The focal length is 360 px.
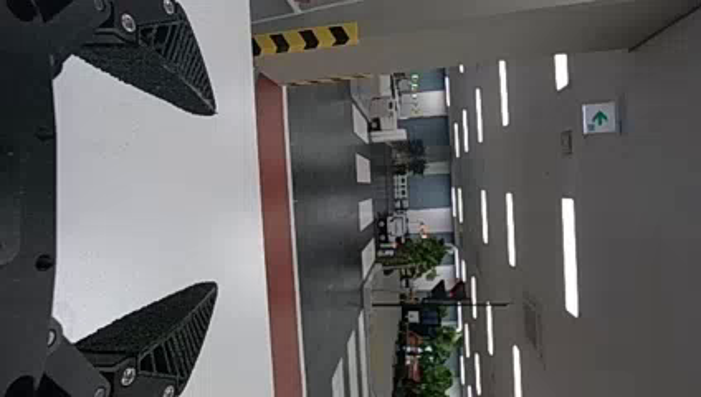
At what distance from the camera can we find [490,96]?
25.519ft

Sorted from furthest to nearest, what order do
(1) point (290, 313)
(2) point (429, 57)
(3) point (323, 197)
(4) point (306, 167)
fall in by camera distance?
(3) point (323, 197), (4) point (306, 167), (1) point (290, 313), (2) point (429, 57)

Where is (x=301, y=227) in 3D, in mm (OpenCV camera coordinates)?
(-521, 294, 3467)

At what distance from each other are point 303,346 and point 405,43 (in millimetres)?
2670

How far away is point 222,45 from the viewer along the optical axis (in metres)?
0.565

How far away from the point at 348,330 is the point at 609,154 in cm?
384.0

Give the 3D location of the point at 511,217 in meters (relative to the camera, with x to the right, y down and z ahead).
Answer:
(2.696, 0.355, 6.192)

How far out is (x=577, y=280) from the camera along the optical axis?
3.699 m

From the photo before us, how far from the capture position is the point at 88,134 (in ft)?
1.079

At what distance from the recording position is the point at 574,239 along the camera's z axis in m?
3.725

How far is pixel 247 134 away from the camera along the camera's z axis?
2.078 ft

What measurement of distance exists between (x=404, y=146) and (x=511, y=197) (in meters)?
5.210

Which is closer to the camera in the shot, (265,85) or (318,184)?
(265,85)

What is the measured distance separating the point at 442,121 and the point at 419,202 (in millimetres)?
2533

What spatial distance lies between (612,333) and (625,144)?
5.319 ft

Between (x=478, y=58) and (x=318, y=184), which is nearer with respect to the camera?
(x=478, y=58)

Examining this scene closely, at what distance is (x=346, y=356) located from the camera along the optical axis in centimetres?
490.8

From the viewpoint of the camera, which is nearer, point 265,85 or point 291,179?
point 265,85

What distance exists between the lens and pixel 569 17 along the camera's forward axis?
205.7cm

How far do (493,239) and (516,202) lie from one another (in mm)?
2097

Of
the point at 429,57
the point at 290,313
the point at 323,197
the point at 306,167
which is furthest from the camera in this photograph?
the point at 323,197

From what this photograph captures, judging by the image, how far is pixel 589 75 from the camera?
3229 mm

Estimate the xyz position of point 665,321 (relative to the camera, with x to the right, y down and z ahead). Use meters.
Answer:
(2.093, 0.843, 2.406)
